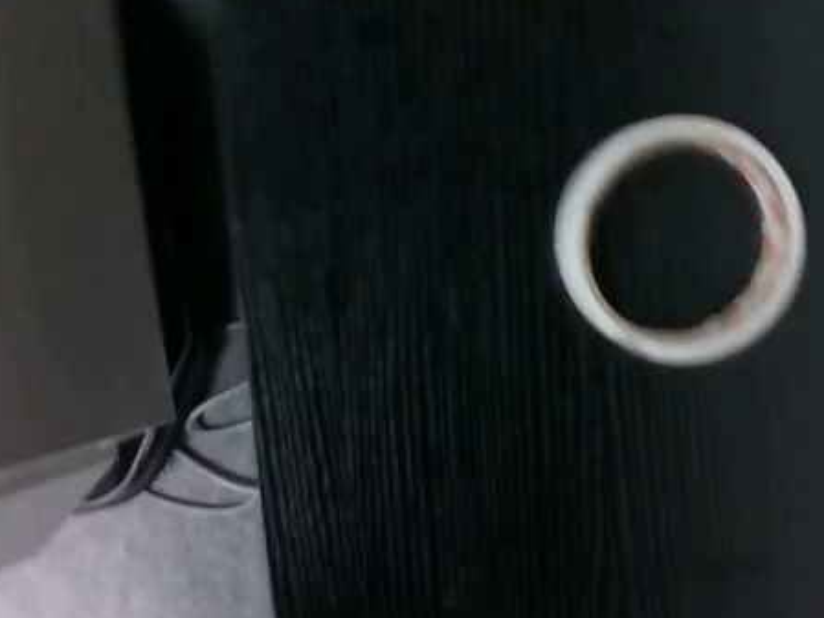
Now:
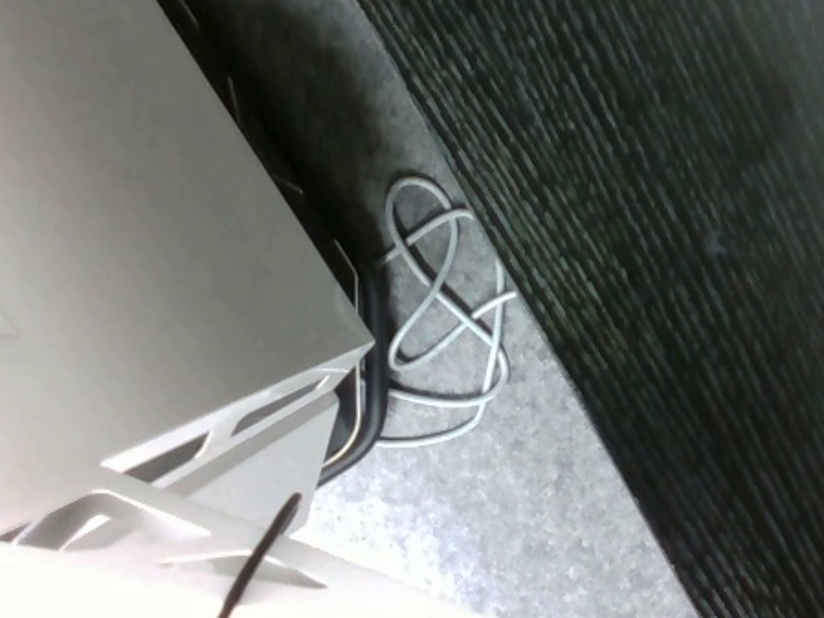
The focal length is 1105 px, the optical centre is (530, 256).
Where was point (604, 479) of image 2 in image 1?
hidden
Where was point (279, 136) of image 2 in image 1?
[179, 179]
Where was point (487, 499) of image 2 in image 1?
[221, 584]
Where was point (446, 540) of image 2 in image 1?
[169, 607]
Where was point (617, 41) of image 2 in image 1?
[442, 408]
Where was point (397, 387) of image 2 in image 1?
[183, 449]
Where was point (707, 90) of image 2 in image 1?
[496, 475]
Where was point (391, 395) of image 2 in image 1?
[175, 454]
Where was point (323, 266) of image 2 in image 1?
[161, 330]
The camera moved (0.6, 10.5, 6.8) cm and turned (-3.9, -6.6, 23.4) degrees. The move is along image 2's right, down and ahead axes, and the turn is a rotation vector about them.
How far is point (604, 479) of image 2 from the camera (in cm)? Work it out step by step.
In image 1: hidden, so can't triangulate
Estimated depth ≈ 143.4 cm
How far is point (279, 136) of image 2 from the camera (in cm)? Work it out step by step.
In image 1: (179, 179)
Lens distortion: small
With the camera's turn undone = (179, 179) rotated by (3.9, 6.6, -23.4) degrees = (294, 225)
Disparity in y = 225 - 136 = 89 px
Pixels from centre = 225 - 256 = -31 px
Depth = (focal length · move down - pixels from centre · move ahead) / disparity = (1105 · 10.5 - (-31) · 6.8) / 89 = (11602.5 - (-210.8)) / 89 = 11813.3 / 89 = 132.7 cm
